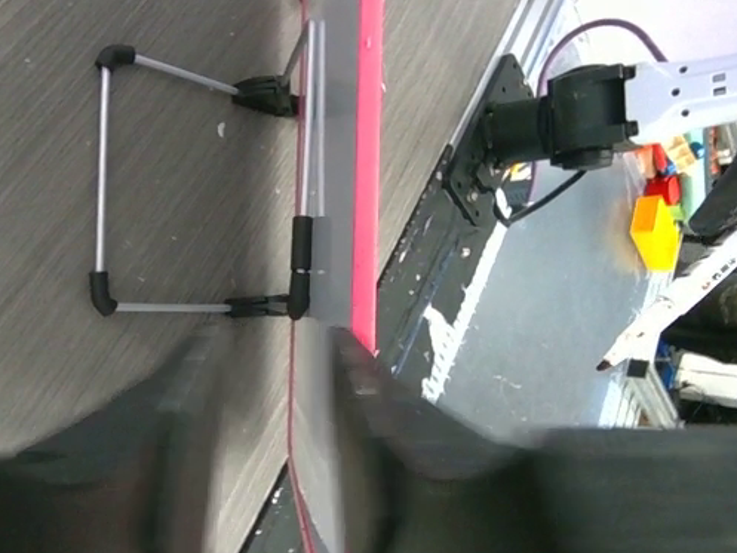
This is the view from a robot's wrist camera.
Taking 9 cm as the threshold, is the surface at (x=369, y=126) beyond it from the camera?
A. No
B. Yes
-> B. Yes
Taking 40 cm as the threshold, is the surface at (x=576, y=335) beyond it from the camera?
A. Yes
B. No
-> A. Yes
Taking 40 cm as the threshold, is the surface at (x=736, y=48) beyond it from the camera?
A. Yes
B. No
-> A. Yes
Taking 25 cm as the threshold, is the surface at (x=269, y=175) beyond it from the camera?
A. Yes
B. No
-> A. Yes
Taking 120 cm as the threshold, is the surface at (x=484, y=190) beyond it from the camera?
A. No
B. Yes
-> A. No
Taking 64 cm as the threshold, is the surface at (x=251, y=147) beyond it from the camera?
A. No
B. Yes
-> A. No
